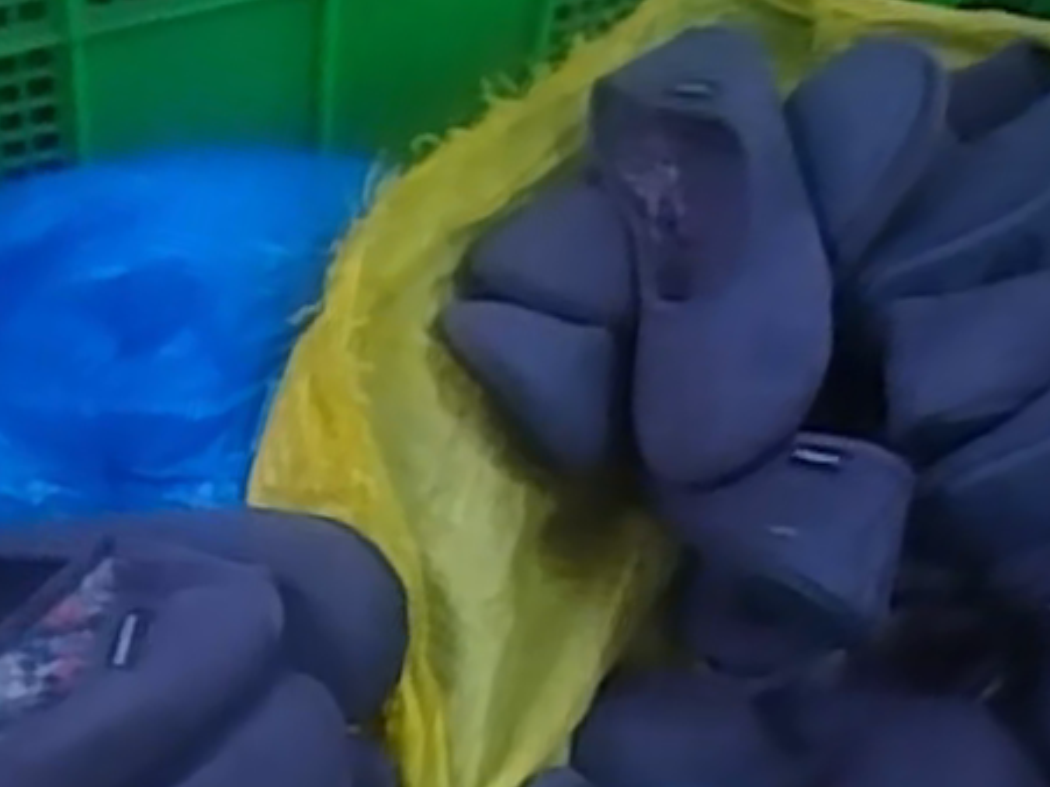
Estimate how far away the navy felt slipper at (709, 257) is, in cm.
81.5
